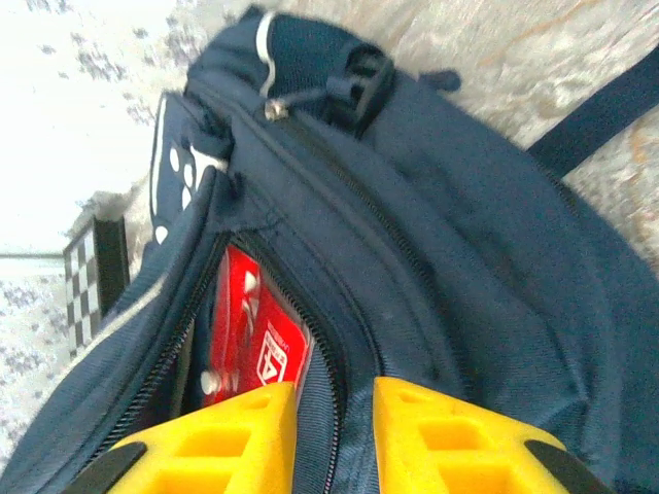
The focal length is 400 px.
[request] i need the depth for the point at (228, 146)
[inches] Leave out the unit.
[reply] 8.5
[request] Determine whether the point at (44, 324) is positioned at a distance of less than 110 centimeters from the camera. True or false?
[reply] True
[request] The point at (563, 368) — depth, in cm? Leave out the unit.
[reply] 11.2
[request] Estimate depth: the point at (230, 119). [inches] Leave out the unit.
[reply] 8.7
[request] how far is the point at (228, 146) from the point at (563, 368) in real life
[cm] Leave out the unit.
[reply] 18.2
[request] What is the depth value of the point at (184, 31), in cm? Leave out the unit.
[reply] 39.3
